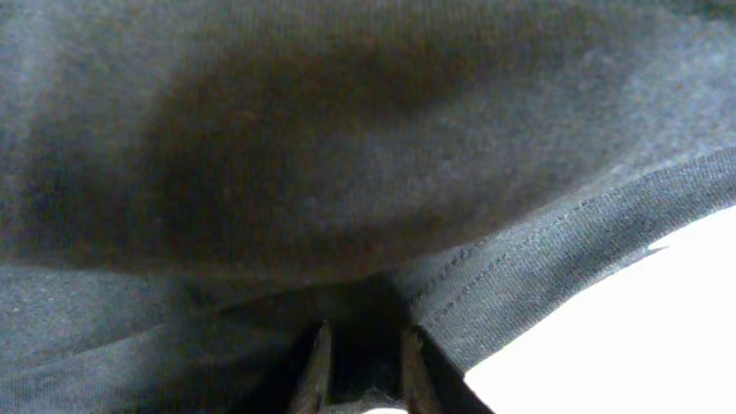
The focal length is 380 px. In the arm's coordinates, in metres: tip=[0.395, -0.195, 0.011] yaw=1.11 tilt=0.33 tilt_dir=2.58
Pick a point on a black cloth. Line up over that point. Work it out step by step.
Black cloth: pixel (261, 148)
Spot straight below the gripper: (364, 320)
Gap right in the picture ≈ -0.024 m
Gap up in the picture ≈ 0.048 m
Picture right, in the arm's axes = (cos(yaw), sin(yaw)) = (cos(1.11), sin(1.11)) = (0.445, 0.896)
Picture up, in the arm's axes = (-sin(yaw), cos(yaw)) = (-0.896, 0.445)
Move = gap right * picture right + gap up * picture up = -0.024 * (0.445, 0.896) + 0.048 * (-0.896, 0.445) = (-0.054, 0.000) m
Goal = tip + move = (0.395, -0.195) + (-0.054, 0.000) = (0.341, -0.195) m
Length of the move = sqrt((-0.054)^2 + 0.000^2) = 0.054 m
Lined up to begin with (within 0.02 m)? 0.054 >= 0.02, so no
